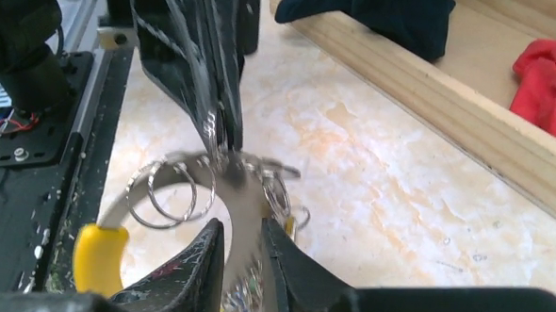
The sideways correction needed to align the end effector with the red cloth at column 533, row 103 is 10.6 inches right.
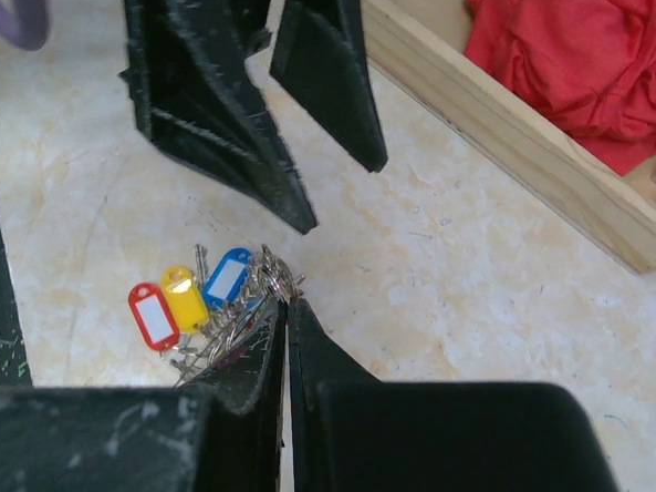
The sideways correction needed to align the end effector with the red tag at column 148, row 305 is 3.9 inches left.
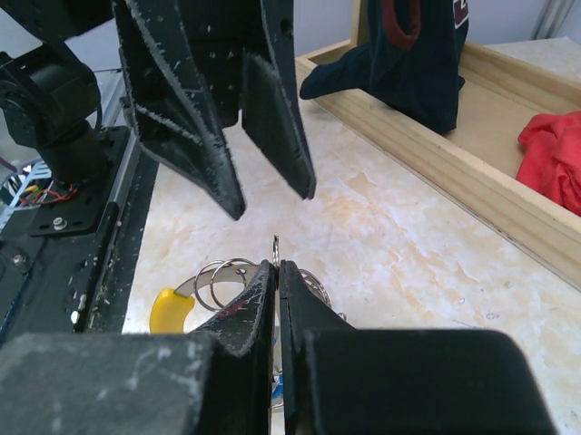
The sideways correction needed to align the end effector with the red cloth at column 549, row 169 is 9.9 inches right.
